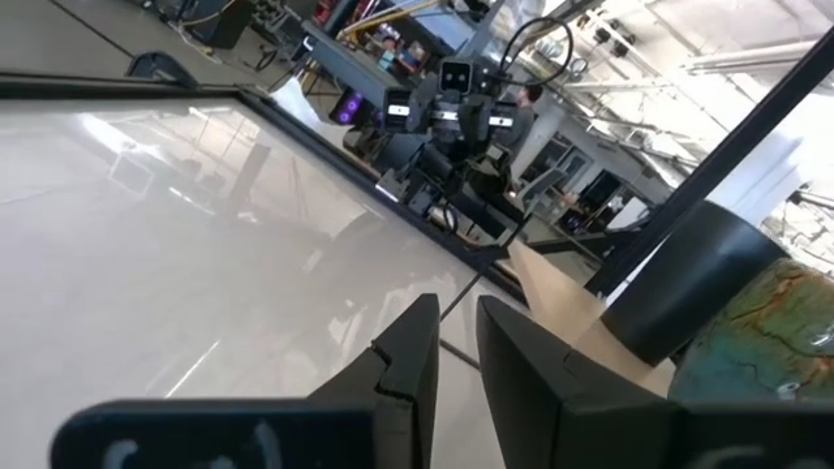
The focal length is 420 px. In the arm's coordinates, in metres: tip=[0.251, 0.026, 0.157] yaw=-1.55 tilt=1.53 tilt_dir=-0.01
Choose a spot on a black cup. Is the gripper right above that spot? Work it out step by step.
Black cup: pixel (690, 282)
Spot straight below the gripper: below the image
Error right in the image ≈ 0.229 m
Error up in the image ≈ 0.206 m
Image right, in the arm's axes = (cos(yaw), sin(yaw)) = (cos(-1.55), sin(-1.55)) = (0.021, -1.000)
Image up, in the arm's axes = (-sin(yaw), cos(yaw)) = (1.000, 0.021)
Move = error right × image right + error up × image up = 0.229 × (0.021, -1.000) + 0.206 × (1.000, 0.021) = (0.211, -0.225) m
Target = tip + move = (0.251, 0.026) + (0.211, -0.225) = (0.462, -0.199) m
Distance to move = √(0.211² + (-0.225)²) = 0.308 m
Lined up (within 0.02 m)? 0.308 ≥ 0.02, so no
